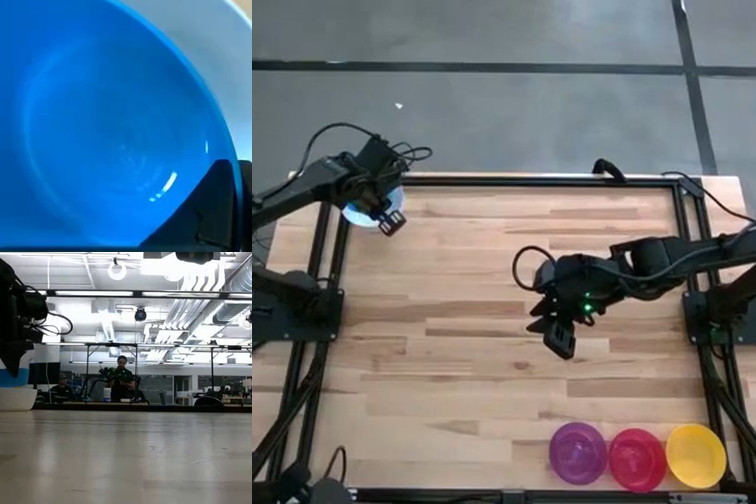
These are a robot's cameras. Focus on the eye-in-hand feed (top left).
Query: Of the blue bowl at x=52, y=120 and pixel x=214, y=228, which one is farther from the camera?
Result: The blue bowl at x=52, y=120.
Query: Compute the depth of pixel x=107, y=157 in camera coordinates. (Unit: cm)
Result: ~14.8 cm.
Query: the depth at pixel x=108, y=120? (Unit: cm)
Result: ~14.4 cm.
